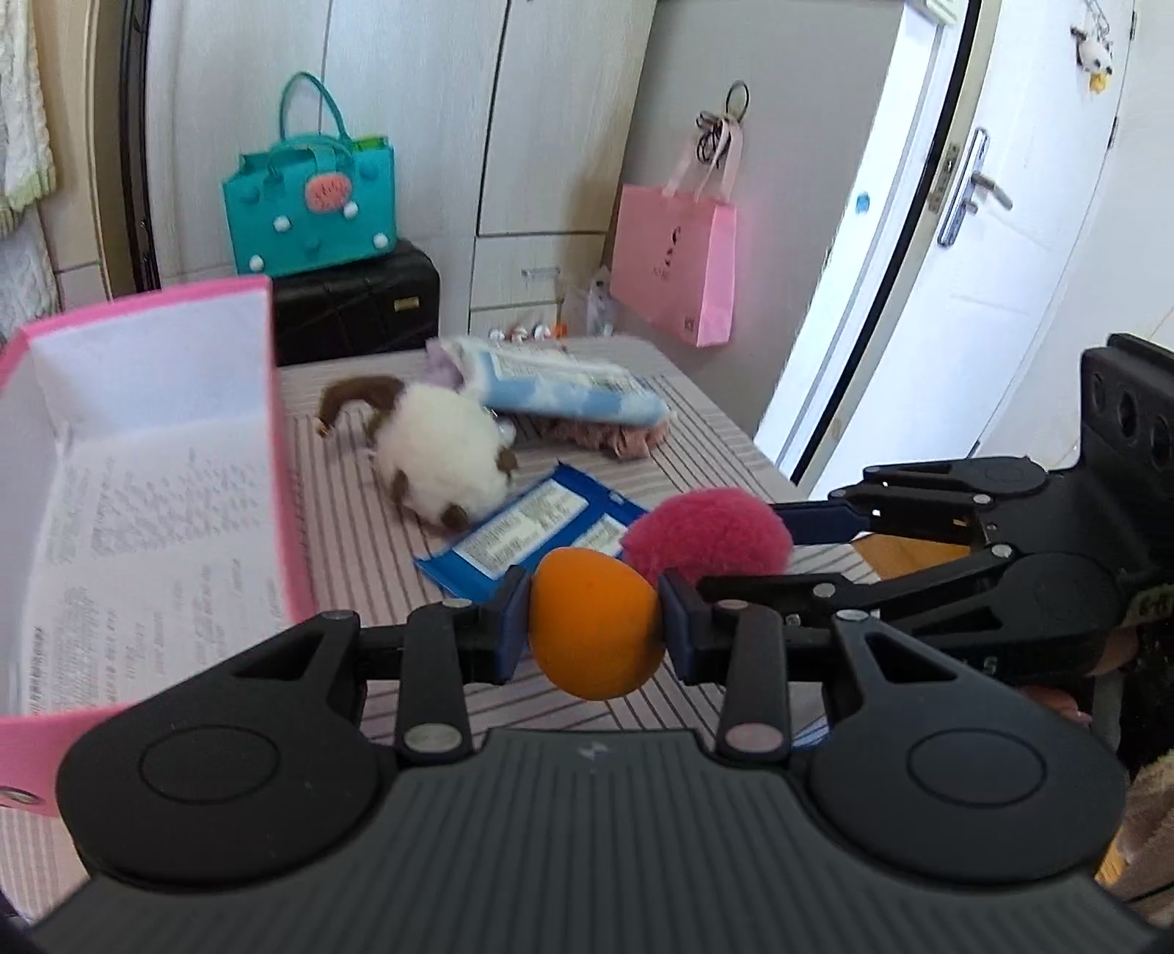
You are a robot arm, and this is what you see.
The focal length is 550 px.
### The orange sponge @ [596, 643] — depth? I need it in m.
0.135

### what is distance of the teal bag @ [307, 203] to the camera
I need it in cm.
74.2

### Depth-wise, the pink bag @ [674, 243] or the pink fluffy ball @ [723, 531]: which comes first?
pink fluffy ball

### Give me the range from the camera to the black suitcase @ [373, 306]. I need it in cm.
89.7

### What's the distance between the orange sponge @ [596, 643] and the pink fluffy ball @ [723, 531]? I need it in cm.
7.6

